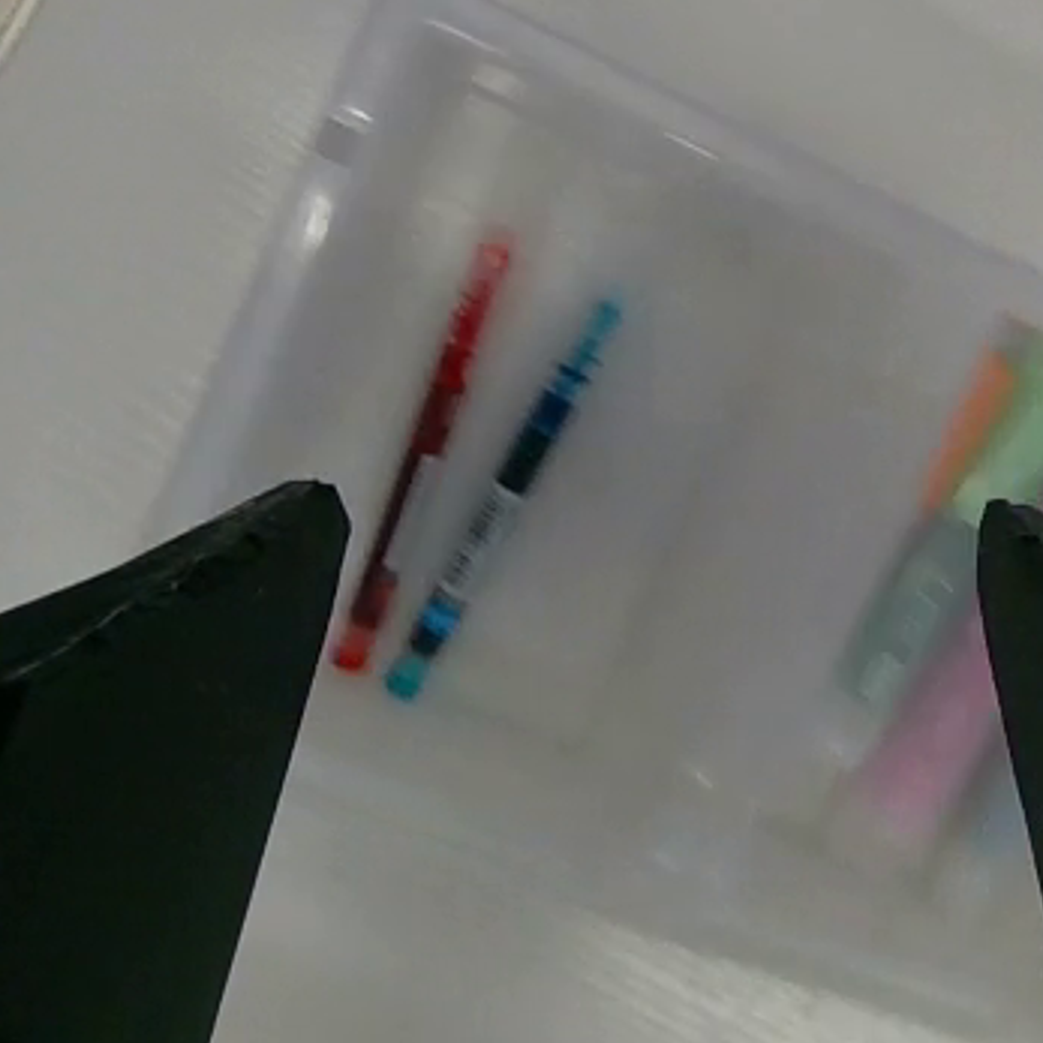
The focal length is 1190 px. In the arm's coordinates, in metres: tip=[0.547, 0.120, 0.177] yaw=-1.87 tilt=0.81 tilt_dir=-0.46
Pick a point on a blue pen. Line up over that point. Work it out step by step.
Blue pen: at (551, 413)
Where the gripper would land: (576, 401)
Offset right in the image: about -0.006 m
Offset up in the image: about -0.003 m
Image right, in the arm's axes = (cos(yaw), sin(yaw)) = (cos(-1.87), sin(-1.87)) = (-0.295, -0.956)
Image up, in the arm's axes = (-sin(yaw), cos(yaw)) = (0.956, -0.295)
Move = offset right * image right + offset up * image up = -0.006 * (-0.295, -0.956) + (-0.003) * (0.956, -0.295) = (-0.001, 0.007) m
Goal = tip + move = (0.547, 0.120) + (-0.001, 0.007) = (0.546, 0.127) m
Length of the move = sqrt((-0.001)^2 + 0.007^2) = 0.007 m
Lined up already (within 0.02 m)? 0.007 < 0.02, so yes
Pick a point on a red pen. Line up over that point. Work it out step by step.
Red pen: at (443, 398)
Where the gripper would land: (576, 401)
Offset right in the image: about -0.033 m
Offset up in the image: about 0.001 m
Image right, in the arm's axes = (cos(yaw), sin(yaw)) = (cos(-1.87), sin(-1.87)) = (-0.295, -0.956)
Image up, in the arm's axes = (-sin(yaw), cos(yaw)) = (0.956, -0.295)
Move = offset right * image right + offset up * image up = -0.033 * (-0.295, -0.956) + 0.001 * (0.956, -0.295) = (0.011, 0.031) m
Goal = tip + move = (0.547, 0.120) + (0.011, 0.031) = (0.558, 0.151) m
Length of the move = sqrt(0.011^2 + 0.031^2) = 0.033 m
Lined up already (within 0.02 m)? 0.033 >= 0.02, so no
